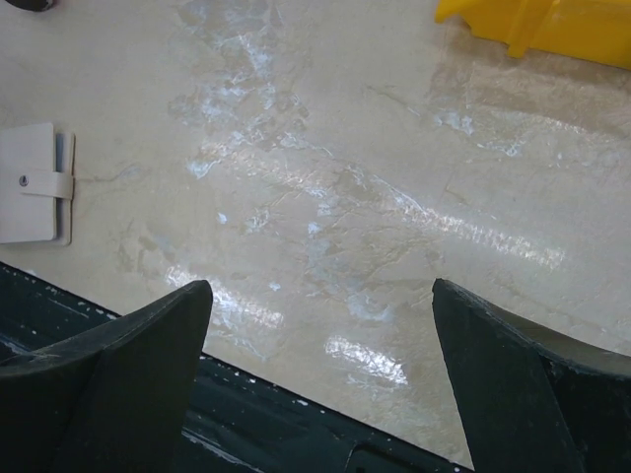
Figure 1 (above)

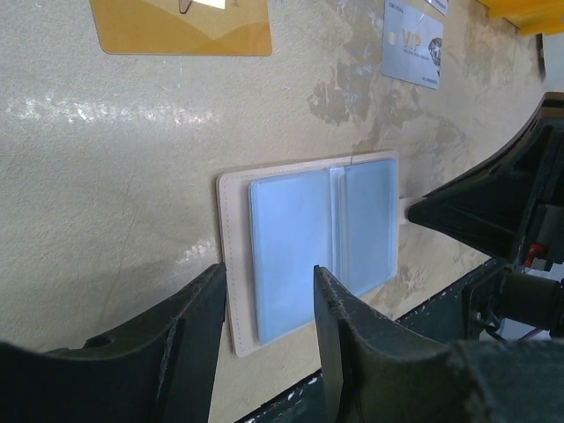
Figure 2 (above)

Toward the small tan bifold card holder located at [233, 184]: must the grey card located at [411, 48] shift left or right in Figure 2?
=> Left
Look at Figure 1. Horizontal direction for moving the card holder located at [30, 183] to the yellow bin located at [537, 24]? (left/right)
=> Right
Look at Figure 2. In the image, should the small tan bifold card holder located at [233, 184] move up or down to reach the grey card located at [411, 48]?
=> Up
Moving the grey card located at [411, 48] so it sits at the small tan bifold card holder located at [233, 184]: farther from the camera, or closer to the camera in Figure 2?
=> Closer
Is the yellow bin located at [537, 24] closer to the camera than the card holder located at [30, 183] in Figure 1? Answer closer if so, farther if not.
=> Closer
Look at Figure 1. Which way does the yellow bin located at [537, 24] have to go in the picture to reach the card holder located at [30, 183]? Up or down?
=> Down
